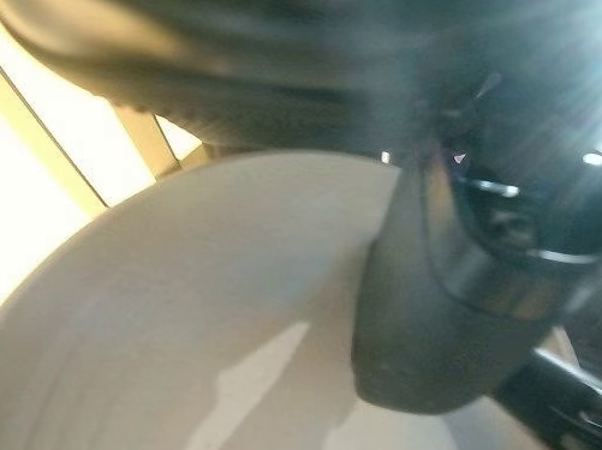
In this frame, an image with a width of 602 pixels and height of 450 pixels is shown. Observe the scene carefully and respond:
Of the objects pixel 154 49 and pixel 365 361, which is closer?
pixel 365 361

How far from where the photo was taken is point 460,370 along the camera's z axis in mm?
63

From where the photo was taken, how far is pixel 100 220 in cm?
9.4

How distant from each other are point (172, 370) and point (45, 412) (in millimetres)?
26

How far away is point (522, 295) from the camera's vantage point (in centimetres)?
5.9

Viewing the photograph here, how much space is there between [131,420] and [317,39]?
4.77 inches

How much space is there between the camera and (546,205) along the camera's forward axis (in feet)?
0.19

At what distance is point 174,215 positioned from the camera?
7.4 centimetres

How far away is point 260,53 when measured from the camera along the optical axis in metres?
0.13

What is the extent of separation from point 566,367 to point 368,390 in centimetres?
4.2

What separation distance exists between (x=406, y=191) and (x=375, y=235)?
1.6 cm

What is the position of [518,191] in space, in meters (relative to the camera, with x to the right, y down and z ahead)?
(0.039, -0.006, 0.061)

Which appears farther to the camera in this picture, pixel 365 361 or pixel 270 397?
pixel 270 397

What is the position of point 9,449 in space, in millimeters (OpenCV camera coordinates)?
(-54, 42, 73)

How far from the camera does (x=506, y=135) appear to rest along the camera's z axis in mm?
82

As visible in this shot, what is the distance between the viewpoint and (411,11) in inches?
4.59

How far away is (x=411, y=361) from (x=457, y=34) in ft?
0.36

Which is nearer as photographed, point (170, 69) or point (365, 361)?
point (365, 361)

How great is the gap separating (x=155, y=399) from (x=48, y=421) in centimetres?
2.5

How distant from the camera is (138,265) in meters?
0.07

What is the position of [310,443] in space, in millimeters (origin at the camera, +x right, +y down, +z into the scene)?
(3, 73, 118)
